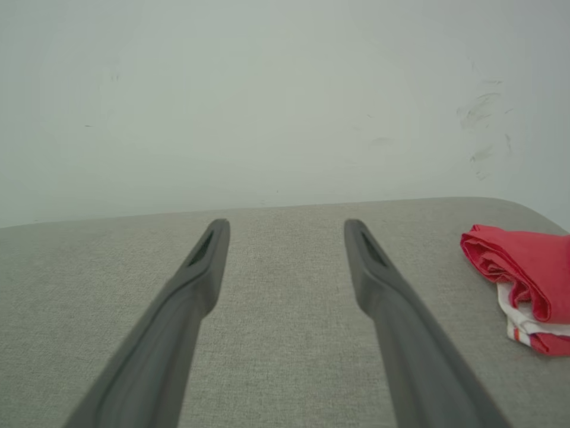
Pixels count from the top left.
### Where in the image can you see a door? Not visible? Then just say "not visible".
not visible

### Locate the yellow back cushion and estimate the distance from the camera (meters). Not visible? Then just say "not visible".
not visible

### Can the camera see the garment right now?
yes

